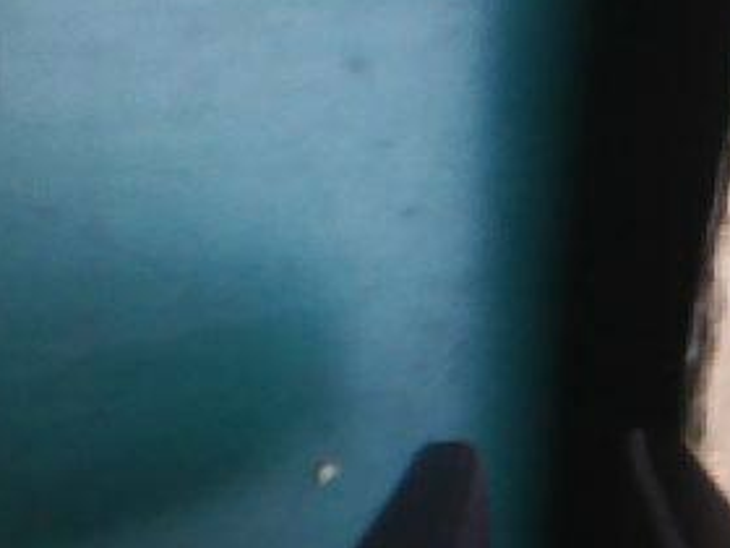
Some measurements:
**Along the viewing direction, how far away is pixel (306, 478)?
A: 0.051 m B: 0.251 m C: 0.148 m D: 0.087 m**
C

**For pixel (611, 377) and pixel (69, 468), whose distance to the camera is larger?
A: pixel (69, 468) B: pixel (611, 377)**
B

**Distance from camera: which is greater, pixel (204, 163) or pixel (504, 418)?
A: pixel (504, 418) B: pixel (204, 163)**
A

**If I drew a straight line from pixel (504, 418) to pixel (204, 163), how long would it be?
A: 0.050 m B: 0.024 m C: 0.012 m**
A

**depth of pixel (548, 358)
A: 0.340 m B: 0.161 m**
B

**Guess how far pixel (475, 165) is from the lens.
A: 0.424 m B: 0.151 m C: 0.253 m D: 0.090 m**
B

